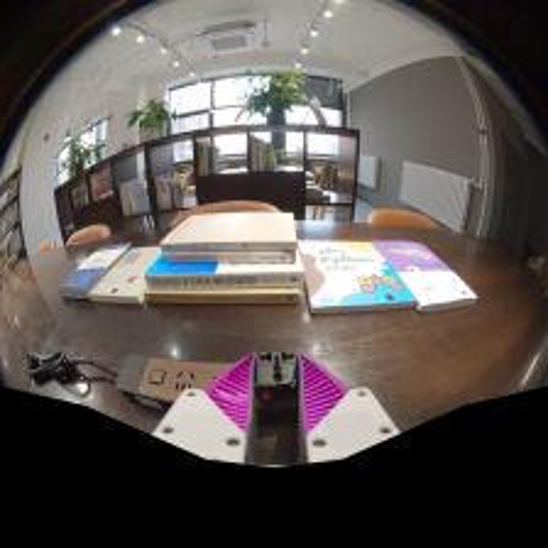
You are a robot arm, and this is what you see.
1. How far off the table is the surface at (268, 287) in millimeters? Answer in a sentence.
It's 25 mm up.
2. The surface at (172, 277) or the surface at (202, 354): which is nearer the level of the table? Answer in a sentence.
The surface at (202, 354) is lower.
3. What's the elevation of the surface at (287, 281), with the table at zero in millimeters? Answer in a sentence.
Its height is 35 mm.
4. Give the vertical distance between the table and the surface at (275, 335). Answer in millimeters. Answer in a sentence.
Its height is 0 mm.
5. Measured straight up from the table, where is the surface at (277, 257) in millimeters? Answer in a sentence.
It's 64 mm up.
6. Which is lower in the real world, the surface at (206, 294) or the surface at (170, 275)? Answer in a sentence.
The surface at (206, 294) is lower.
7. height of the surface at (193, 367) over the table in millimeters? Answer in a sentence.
It's 32 mm up.
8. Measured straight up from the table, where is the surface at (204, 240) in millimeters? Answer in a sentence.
It's 92 mm up.
